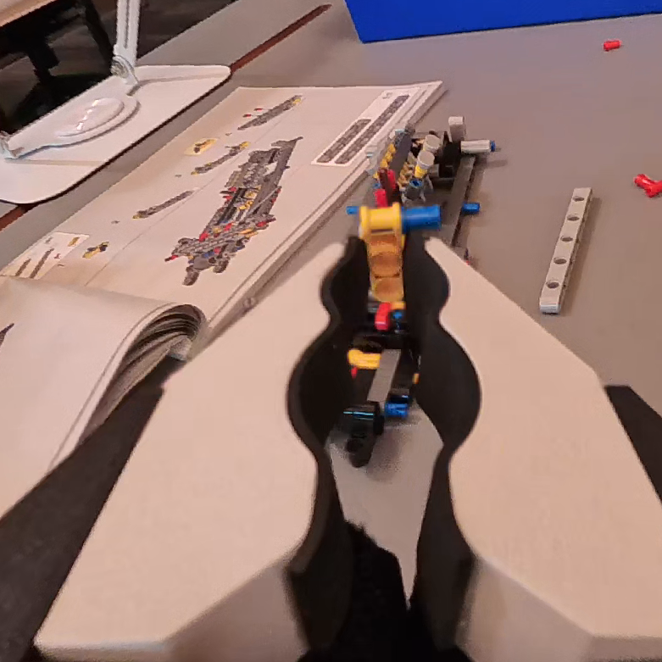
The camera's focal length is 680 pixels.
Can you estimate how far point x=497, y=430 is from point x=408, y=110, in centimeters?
39.8 centimeters
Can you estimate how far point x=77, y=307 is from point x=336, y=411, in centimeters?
26.9 centimeters
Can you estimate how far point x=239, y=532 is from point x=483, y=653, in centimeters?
2.9 centimeters
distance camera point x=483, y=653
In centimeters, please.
7.2 centimeters
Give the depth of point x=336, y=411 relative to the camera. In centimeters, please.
10.6 centimeters
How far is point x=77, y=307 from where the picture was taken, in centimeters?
34.5 centimeters
